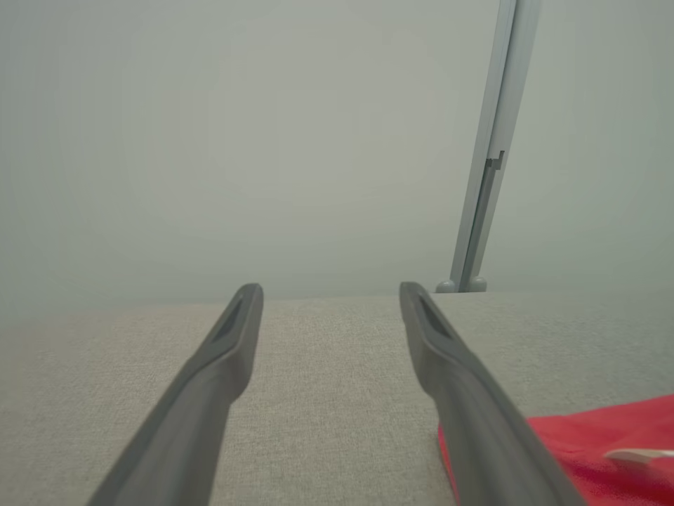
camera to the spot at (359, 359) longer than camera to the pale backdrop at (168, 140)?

Nope.

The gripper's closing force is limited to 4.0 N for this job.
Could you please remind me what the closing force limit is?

4.0 N

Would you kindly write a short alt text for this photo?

A gripper's two dark fingers reach over a grey textured surface in front of a plain pale wall.

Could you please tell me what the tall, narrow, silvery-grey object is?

It is a metal rail or post standing upright at a slight slant.

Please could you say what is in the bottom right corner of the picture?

It is a bright red item that looks like cloth, with a whitish patch on it.

